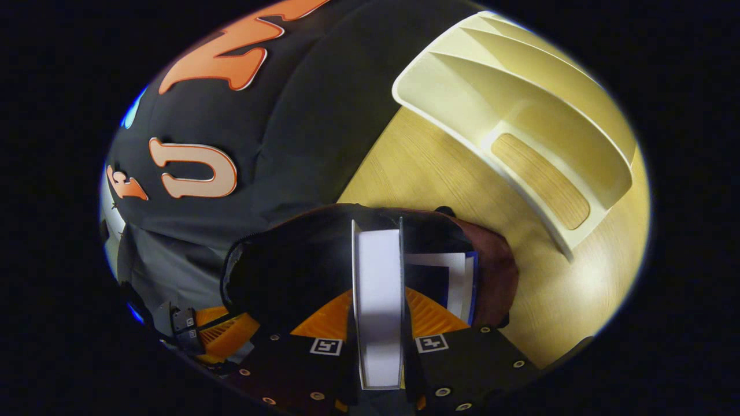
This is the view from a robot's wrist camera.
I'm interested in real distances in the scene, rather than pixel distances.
Work out how far the spot at [343, 302] is from the spot at [331, 119].
Roughly 44.4 centimetres.
Where along the depth axis is the book located at [378, 300], counting from the camera?
The depth is 11.9 centimetres.
The spot at [226, 158] — depth?
It's about 35.1 centimetres away.
What's the spatial distance between the spot at [370, 137] and the book located at [378, 300]?
That's roughly 51.3 centimetres.
What's the front-to-back distance from the spot at [343, 302] to the spot at [284, 153], relative to the camera?
The spot at [284, 153] sits 31.0 centimetres further back.
